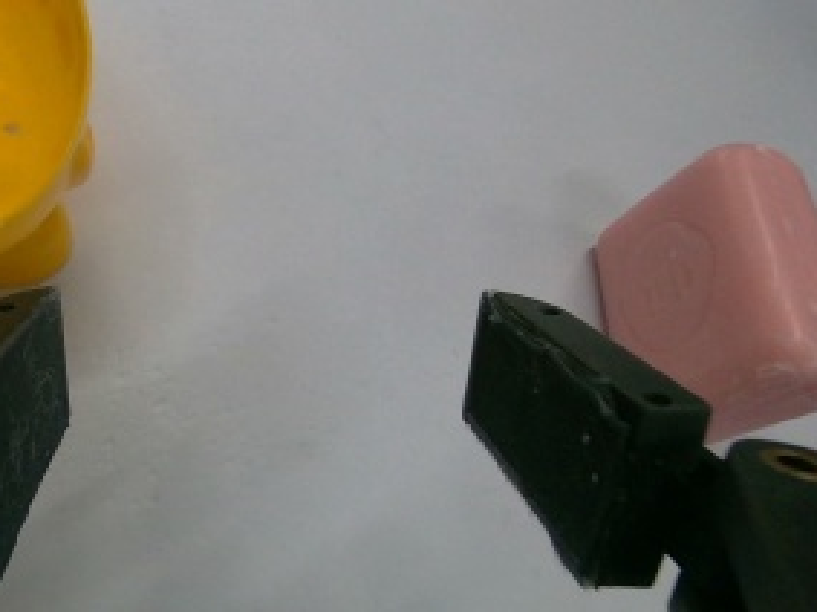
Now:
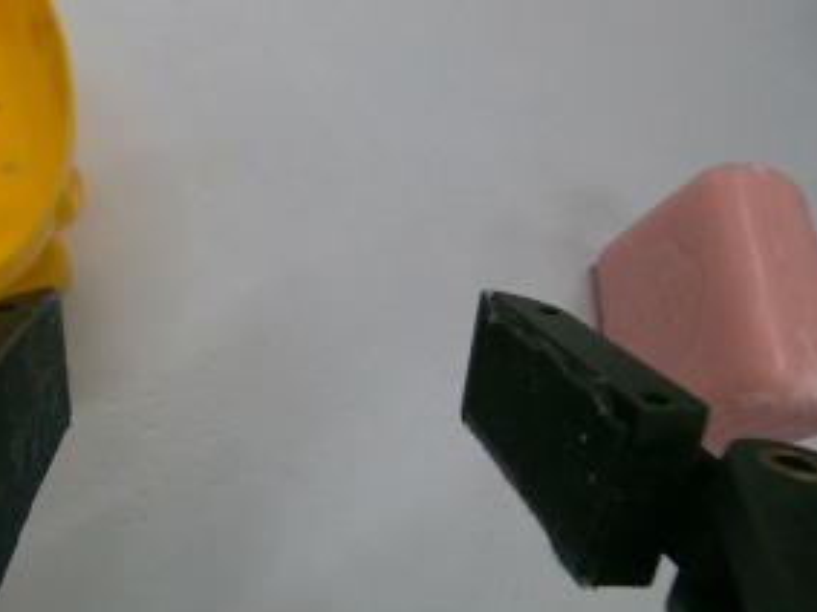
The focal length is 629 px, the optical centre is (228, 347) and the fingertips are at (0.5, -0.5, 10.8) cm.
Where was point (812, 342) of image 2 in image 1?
out of view
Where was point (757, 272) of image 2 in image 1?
[768, 246]
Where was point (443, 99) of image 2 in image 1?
[441, 85]
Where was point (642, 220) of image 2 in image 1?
[644, 202]
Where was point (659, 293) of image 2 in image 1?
[666, 271]
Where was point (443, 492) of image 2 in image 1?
[441, 479]
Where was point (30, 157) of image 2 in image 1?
[34, 116]
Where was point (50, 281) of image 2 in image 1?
[51, 259]
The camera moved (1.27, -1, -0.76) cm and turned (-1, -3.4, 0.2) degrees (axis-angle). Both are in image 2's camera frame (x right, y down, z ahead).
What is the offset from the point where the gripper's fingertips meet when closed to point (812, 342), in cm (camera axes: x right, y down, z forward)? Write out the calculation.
Match in image 1: out of view, so can't triangulate
Estimated depth ≈ 14.7 cm
Right of the camera ≈ 13.8 cm
Down from the camera ≈ -0.1 cm
Offset = (right, down, depth) - fingertips = (13.8, -0.1, 14.7) - (0.5, -0.5, 10.8) = (13.3, 0.4, 3.9) cm
Between the fingers? no
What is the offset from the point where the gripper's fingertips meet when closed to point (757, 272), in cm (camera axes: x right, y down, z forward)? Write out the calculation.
Match in image 1: (768, 246)
Lens distortion: small
Without the rotation = (768, 246) rotated by (1, 3.4, -0.2) degrees = (838, 227)
Parallax in x = 838 - 757 = 81 px
Pixels from centre = 838 - 228 = 610 px
Depth = (focal length × move right - pixels from centre × move ahead) / parallax = (629 × 1.27 - 610 × (-0.76)) / 81 = (798.83 - (-463.6)) / 81 = 1262.43 / 81 = 15.6 cm
Right of the camera ≈ 13.3 cm
Down from the camera ≈ -1.9 cm
Offset = (right, down, depth) - fingertips = (13.3, -1.9, 15.6) - (0.5, -0.5, 10.8) = (12.8, -1.4, 4.8) cm
Between the fingers? no
